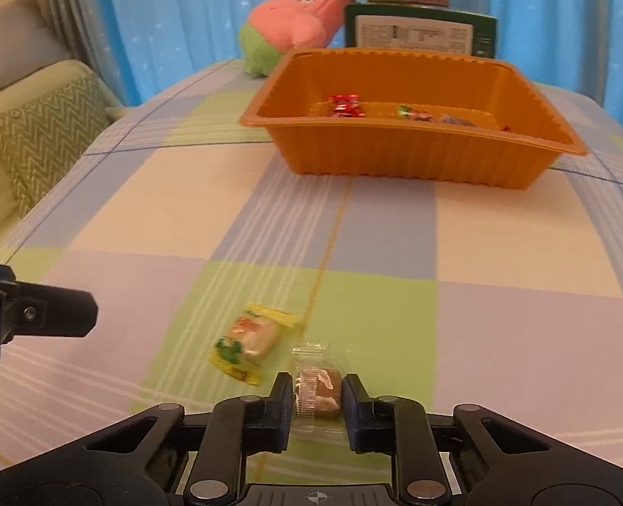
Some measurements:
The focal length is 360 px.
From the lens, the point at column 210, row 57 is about 99.1 centimetres away.
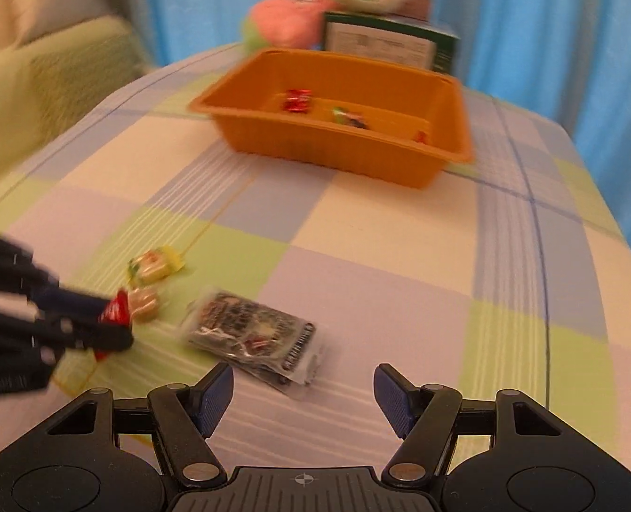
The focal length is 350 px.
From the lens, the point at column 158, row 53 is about 120.3 centimetres away.
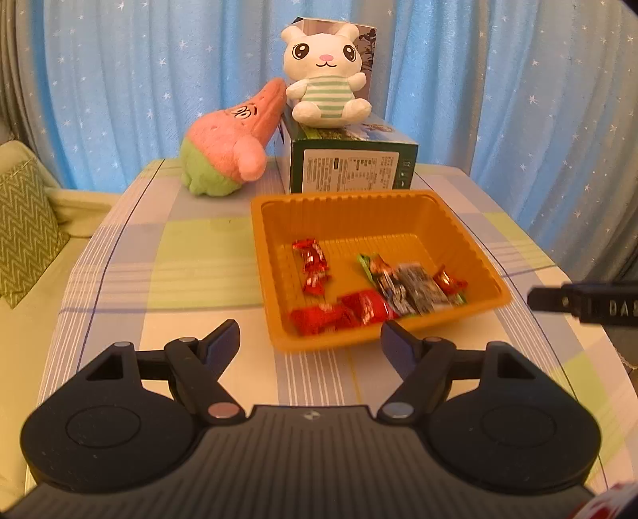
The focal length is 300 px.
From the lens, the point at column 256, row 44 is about 61.2 centimetres away.
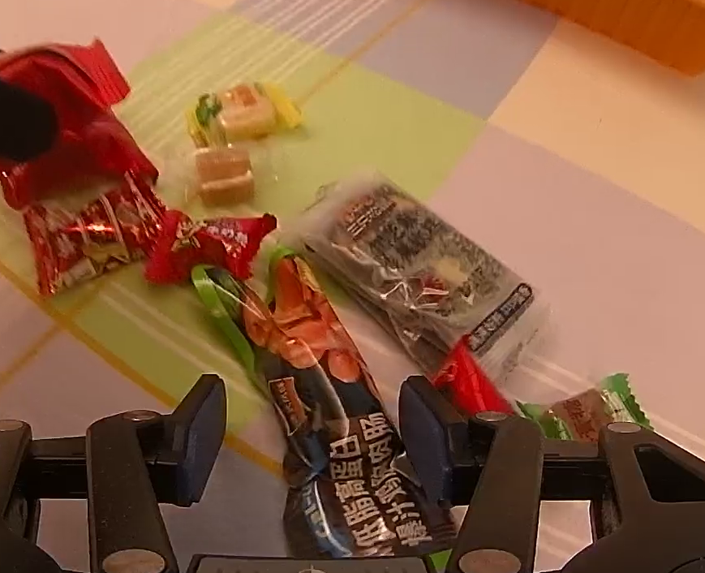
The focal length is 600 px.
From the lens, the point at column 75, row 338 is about 18.3 centimetres away.
